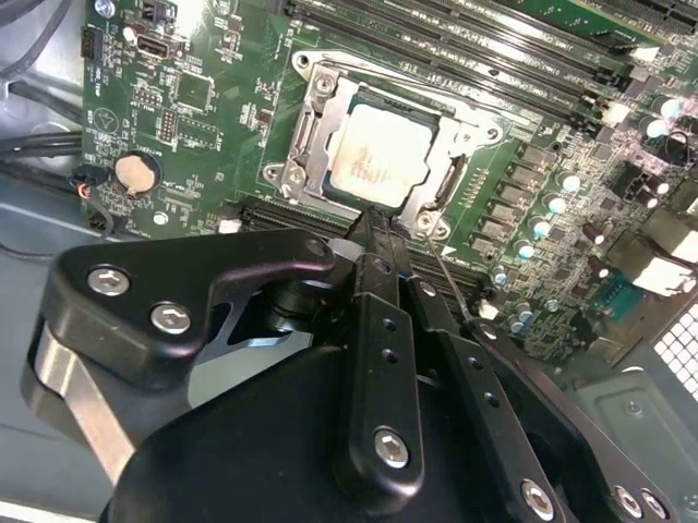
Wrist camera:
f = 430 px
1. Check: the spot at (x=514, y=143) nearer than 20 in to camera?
Yes.
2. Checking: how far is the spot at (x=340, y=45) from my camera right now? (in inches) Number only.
7.4
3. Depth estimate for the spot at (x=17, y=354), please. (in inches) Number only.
6.4
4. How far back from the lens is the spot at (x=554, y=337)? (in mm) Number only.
266
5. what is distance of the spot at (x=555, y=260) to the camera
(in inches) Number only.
9.4
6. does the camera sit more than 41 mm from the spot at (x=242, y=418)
Yes.
